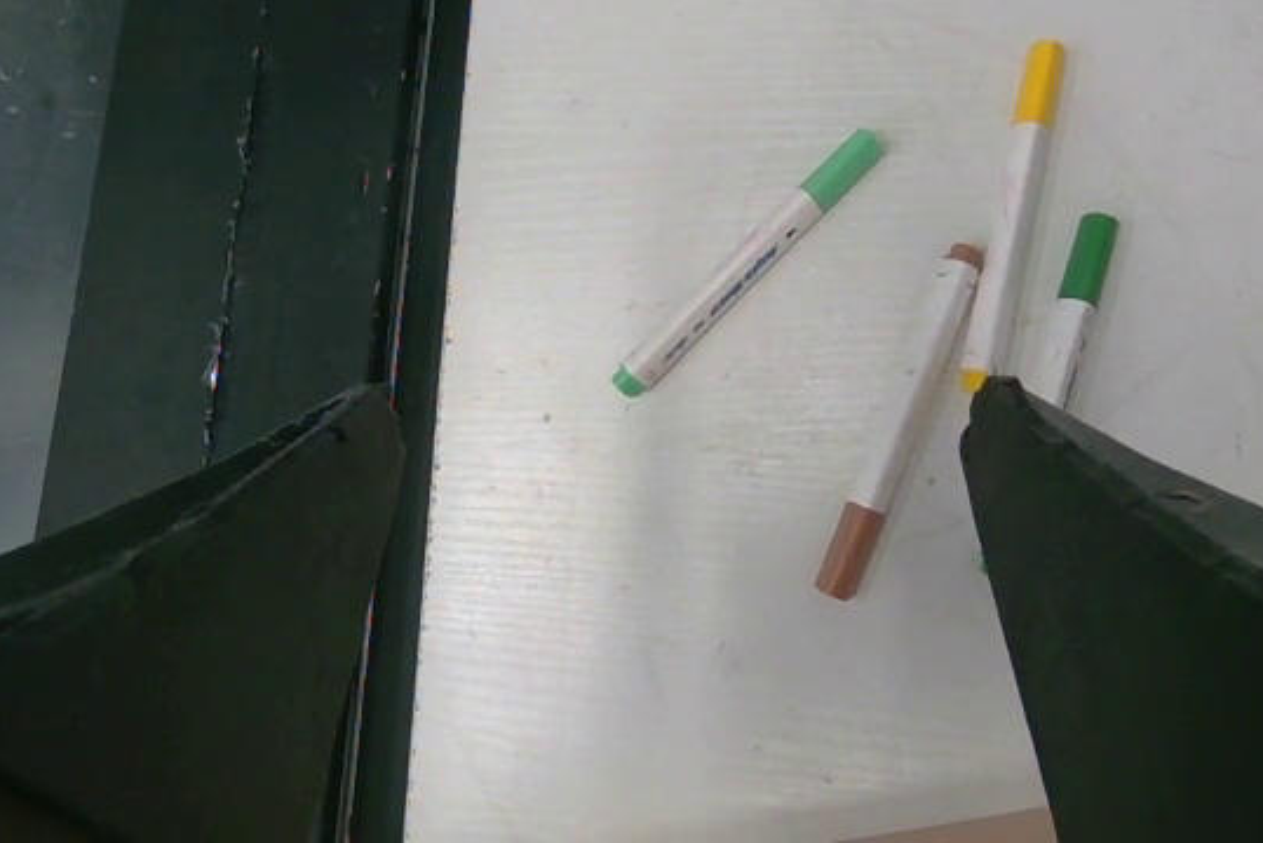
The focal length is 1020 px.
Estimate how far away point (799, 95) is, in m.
0.365
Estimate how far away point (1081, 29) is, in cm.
35.3
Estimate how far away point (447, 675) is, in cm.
34.7
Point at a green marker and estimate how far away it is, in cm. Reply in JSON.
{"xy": [747, 261], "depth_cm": 35.0}
